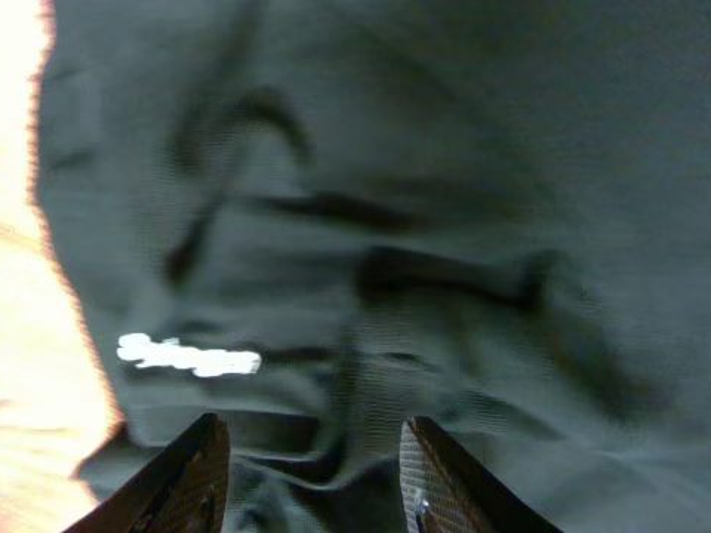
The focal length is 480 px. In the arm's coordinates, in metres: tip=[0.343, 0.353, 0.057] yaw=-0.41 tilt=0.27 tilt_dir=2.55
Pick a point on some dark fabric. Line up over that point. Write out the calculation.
Dark fabric: pixel (440, 197)
Where the gripper would land: (361, 316)
Offset right in the picture ≈ 0.020 m
Offset up in the picture ≈ 0.037 m
Picture right, in the arm's axes = (cos(yaw), sin(yaw)) = (cos(-0.41), sin(-0.41)) = (0.917, -0.399)
Picture up, in the arm's axes = (-sin(yaw), cos(yaw)) = (0.399, 0.917)
Move = offset right * picture right + offset up * picture up = 0.020 * (0.917, -0.399) + 0.037 * (0.399, 0.917) = (0.033, 0.026) m
Target = tip + move = (0.343, 0.353) + (0.033, 0.026) = (0.376, 0.379) m
Distance to move = sqrt(0.033^2 + 0.026^2) = 0.042 m
Lined up before the move (within 0.02 m)? 0.042 >= 0.02, so no
